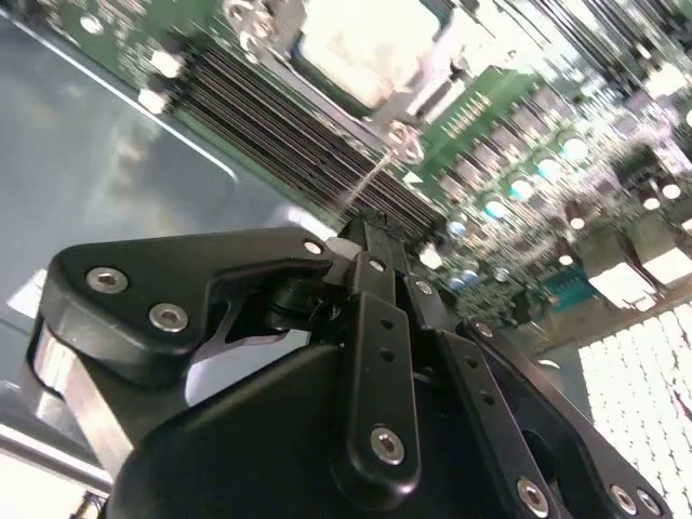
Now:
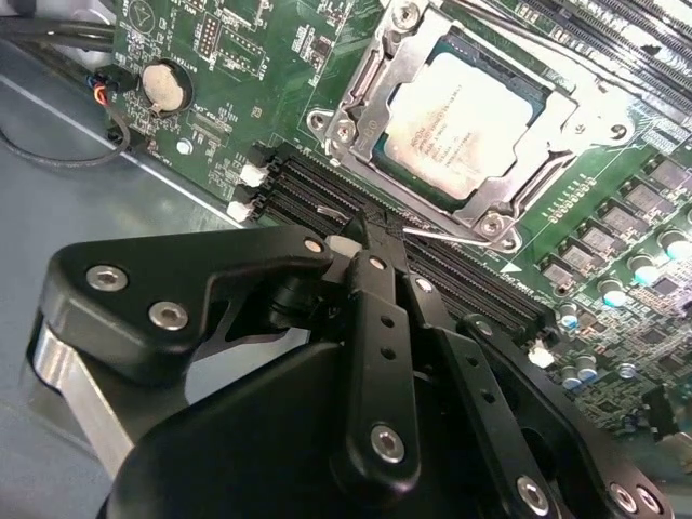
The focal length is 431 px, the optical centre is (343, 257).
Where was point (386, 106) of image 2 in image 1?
[303, 4]
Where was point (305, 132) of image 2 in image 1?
[222, 22]
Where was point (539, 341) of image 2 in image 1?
[430, 244]
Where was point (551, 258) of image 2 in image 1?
[447, 171]
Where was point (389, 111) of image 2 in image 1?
[306, 10]
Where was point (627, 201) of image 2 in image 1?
[512, 122]
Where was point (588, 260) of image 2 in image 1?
[477, 174]
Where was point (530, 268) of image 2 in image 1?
[429, 179]
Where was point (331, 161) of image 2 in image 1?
[249, 58]
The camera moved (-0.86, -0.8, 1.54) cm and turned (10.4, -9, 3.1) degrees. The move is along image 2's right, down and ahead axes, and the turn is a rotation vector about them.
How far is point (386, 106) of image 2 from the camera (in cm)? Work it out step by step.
Match in image 1: (303, 4)
Lens distortion: small
Corrected for the turn = (303, 4) rotated by (-10.4, 9, -3.1) degrees = (361, 101)
Parallax in x = 361 − 386 = -25 px
Pixels from centre = 361 − 343 = 18 px
Depth = (focal length × move right − pixels from centre × move ahead) ÷ parallax = (431 × (-0.86) − 18 × 1.54) ÷ (-25) = (-370.66 − 27.72) ÷ (-25) = -398.38 ÷ (-25) = 15.9 cm
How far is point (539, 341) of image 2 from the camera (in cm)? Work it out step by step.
Match in image 1: (430, 244)
Lens distortion: small
Corrected for the turn = (430, 244) rotated by (-10.4, 9, -3.1) degrees = (506, 317)
Parallax in x = 506 − 539 = -33 px
Pixels from centre = 506 − 343 = 163 px
Depth = (focal length × move right − pixels from centre × move ahead) ÷ parallax = (431 × (-0.86) − 163 × 1.54) ÷ (-33) = (-370.66 − 251.02) ÷ (-33) = -621.68 ÷ (-33) = 18.8 cm
